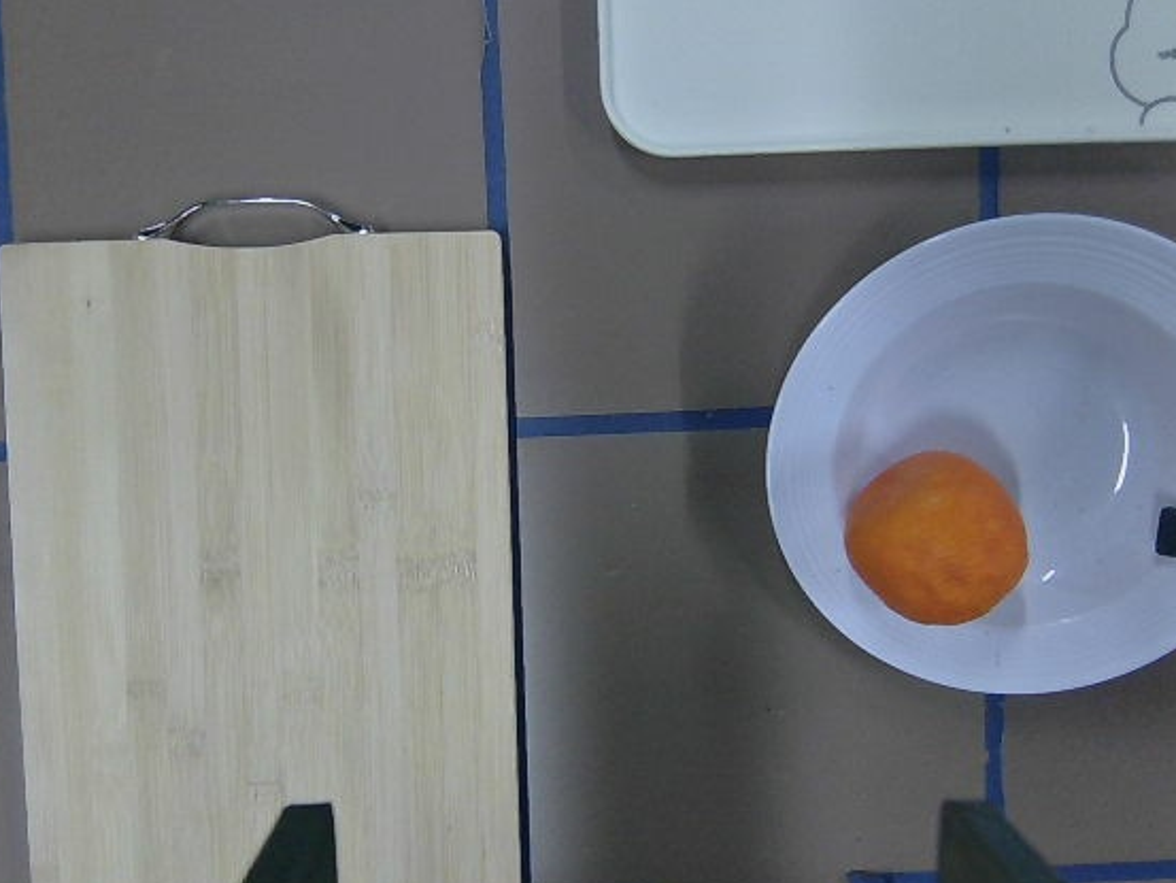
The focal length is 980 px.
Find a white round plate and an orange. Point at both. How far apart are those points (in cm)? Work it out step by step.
White round plate: at (1049, 347), depth ≈ 47.6 cm
Orange: at (936, 539), depth ≈ 43.8 cm
Gap across the image ≈ 11.4 cm
Depth gap = 47.6 − 43.8 = 3.8 cm
Distance = √(gap across the image² + depth gap²) = √(11.4² + 3.8²) = 12.0 cm
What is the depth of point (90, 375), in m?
0.47
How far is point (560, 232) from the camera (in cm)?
47.8
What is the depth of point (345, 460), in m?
0.47
